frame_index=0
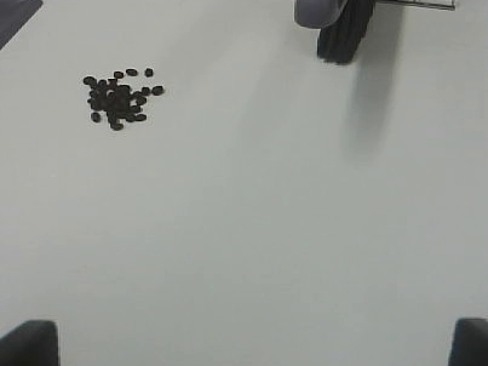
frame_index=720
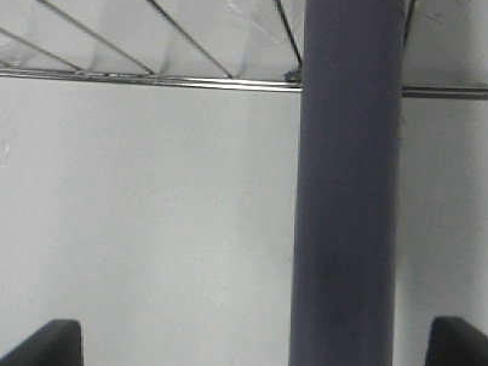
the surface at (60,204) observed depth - 301 millimeters
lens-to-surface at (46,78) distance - 301 millimeters
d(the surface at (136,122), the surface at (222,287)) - 88 millimeters
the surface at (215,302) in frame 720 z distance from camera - 283 millimeters
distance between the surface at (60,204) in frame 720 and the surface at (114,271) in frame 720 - 43 millimeters
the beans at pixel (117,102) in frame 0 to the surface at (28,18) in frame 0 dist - 165 millimeters
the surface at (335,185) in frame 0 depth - 448 millimeters
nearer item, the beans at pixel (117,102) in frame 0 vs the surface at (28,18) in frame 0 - the beans at pixel (117,102) in frame 0
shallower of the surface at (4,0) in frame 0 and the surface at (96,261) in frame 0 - the surface at (96,261) in frame 0
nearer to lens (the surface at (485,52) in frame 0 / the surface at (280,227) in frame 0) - the surface at (280,227) in frame 0
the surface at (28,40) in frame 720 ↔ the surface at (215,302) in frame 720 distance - 156 millimeters
